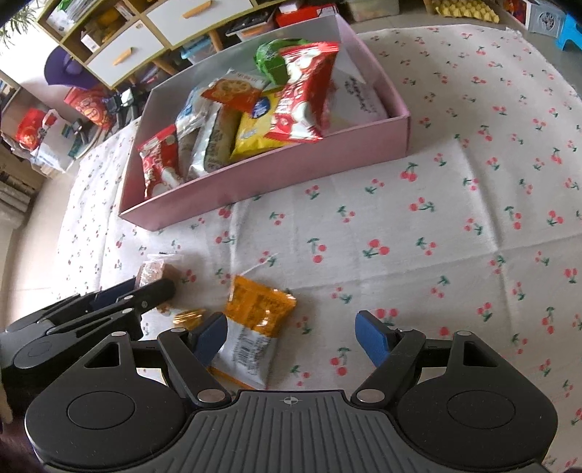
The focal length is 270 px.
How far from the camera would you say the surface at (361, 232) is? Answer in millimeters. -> roughly 182 millimeters
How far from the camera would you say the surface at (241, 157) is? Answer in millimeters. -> roughly 215 millimeters
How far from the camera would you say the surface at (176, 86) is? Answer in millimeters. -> roughly 277 millimeters
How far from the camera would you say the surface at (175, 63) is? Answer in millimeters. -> roughly 912 millimeters
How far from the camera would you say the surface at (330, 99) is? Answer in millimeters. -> roughly 166 millimeters
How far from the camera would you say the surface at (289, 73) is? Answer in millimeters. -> roughly 177 millimeters
